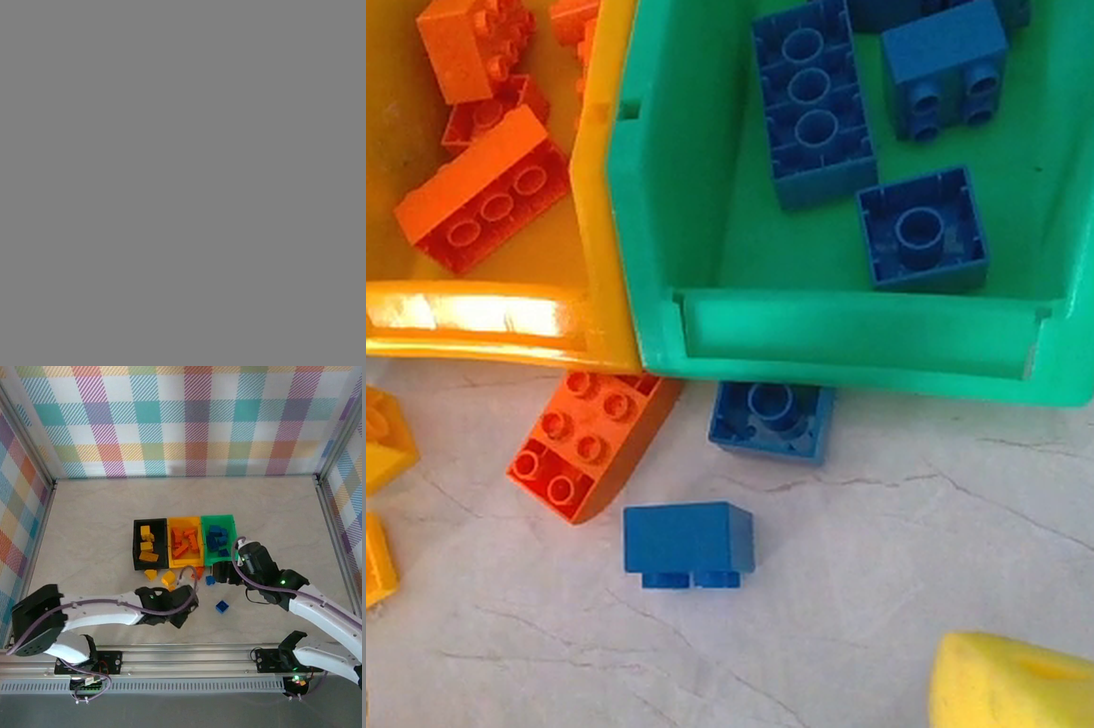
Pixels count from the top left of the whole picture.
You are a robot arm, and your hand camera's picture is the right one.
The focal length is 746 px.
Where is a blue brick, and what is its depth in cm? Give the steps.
Position in the image: (773, 417)
Edge pixels: (714, 407), (826, 427)
Size in the image = sqrt((826 - 714)**2 + (427 - 407)**2) = 114 px
Actual size ~ 3.3 cm
Depth = focal length * actual size / size in the image = 746 * 3.3 / 114 = 21.6 cm
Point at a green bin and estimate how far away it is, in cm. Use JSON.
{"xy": [850, 336], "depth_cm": 19.8}
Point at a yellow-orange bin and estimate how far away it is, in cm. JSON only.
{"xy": [463, 307], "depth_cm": 24.2}
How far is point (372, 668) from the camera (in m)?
0.27
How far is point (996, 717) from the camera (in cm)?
7.8
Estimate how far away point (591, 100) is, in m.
0.20
